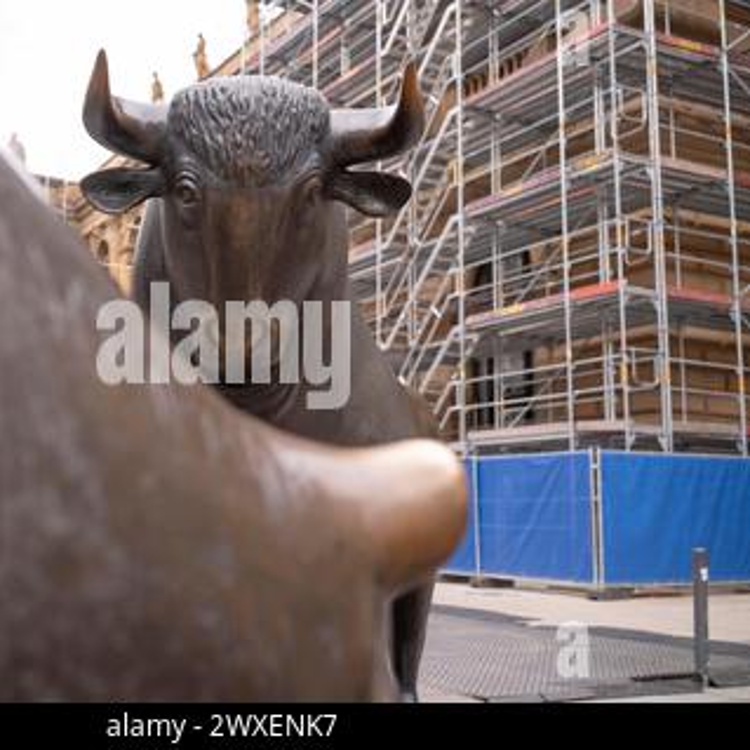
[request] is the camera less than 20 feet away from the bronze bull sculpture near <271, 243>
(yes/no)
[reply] yes
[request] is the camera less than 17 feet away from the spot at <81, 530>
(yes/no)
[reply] yes
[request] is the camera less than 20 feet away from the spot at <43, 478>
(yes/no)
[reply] yes
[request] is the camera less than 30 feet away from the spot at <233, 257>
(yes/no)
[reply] yes
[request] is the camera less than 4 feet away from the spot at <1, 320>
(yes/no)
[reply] no
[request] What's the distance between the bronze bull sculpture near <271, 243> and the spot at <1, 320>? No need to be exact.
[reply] The direct distance between the bronze bull sculpture near <271, 243> and the spot at <1, 320> works out to 6 feet.
